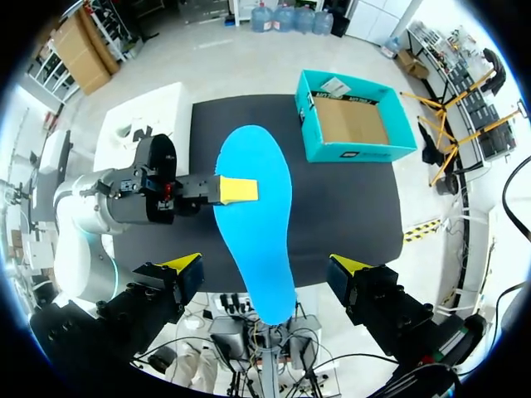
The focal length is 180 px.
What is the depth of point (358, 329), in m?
1.145
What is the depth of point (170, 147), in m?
0.199
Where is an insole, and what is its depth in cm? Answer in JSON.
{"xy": [253, 227], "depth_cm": 18.1}
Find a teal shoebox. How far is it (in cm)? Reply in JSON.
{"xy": [353, 116], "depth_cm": 60.0}
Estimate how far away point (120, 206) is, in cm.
15.0
